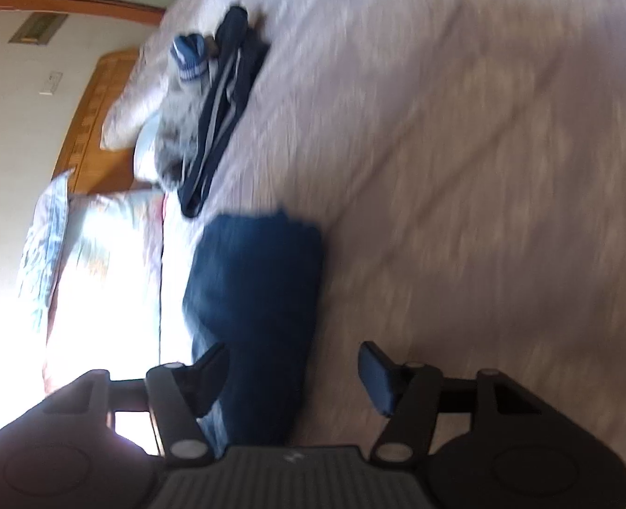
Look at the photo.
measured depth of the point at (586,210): 100 mm
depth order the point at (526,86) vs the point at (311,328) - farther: the point at (311,328)
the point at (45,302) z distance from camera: 695 mm
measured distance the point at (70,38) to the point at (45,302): 1762 mm
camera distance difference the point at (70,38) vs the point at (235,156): 924 mm
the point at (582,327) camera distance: 96 mm
